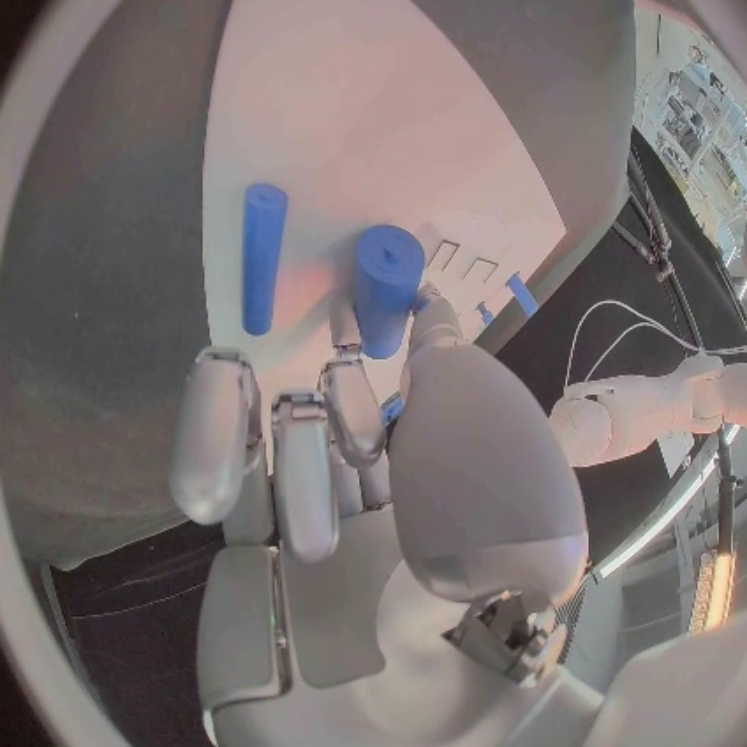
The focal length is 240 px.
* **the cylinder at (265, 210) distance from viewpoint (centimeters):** 6
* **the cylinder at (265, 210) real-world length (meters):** 0.05
